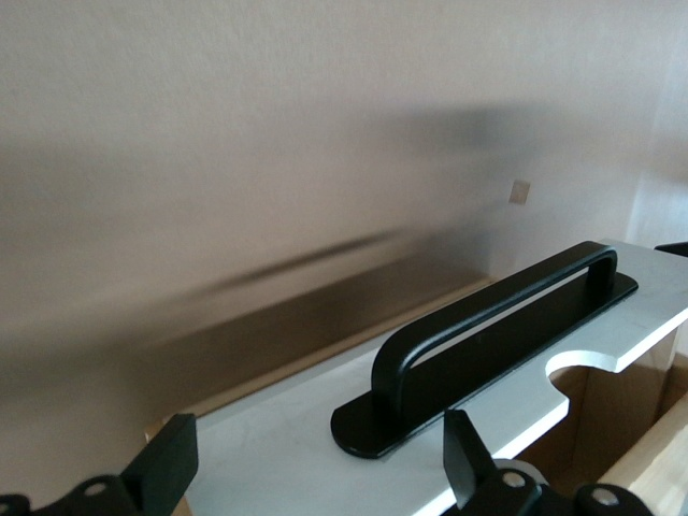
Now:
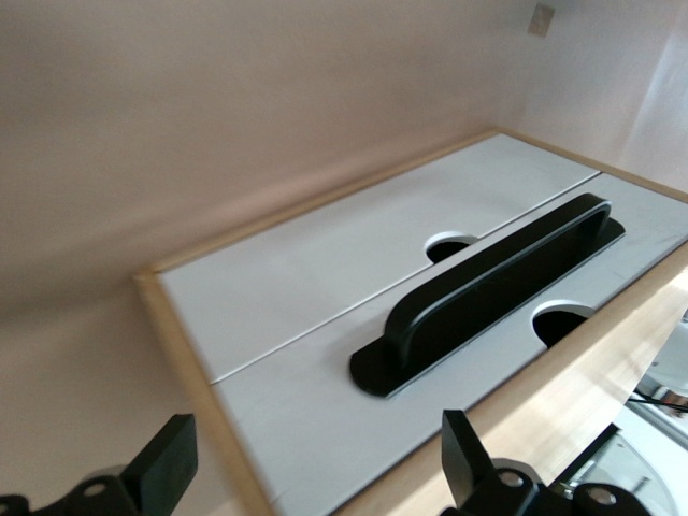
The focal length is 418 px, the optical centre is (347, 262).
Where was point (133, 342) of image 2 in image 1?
hidden
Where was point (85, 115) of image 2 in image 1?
[126, 295]
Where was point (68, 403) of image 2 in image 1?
out of view
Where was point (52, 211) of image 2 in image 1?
[83, 377]
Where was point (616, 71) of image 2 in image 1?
[594, 224]
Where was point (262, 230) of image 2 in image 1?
[271, 385]
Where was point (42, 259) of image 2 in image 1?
[65, 421]
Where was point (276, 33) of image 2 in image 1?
[292, 221]
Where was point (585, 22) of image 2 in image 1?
[559, 190]
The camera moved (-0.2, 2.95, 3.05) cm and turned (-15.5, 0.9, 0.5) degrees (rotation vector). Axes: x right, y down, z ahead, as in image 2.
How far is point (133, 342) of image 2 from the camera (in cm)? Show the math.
Same point in image 1: hidden, so can't triangulate
Depth ≈ 29.3 cm
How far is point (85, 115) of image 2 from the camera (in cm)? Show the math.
Same point in image 1: (126, 295)
Lens distortion: small
Without the rotation = (126, 295) rotated by (15.5, -0.9, -0.5) degrees = (114, 183)
Disparity in y = 183 − 115 = 68 px
Pixels from centre = 183 − 262 = -79 px
Depth = (focal length × move down − pixels from centre × move ahead) / disparity = (418 × 2.95 − (-79) × 3.05) / 68 = (1233.1 − (-240.95)) / 68 = 1474.05 / 68 = 21.7 cm
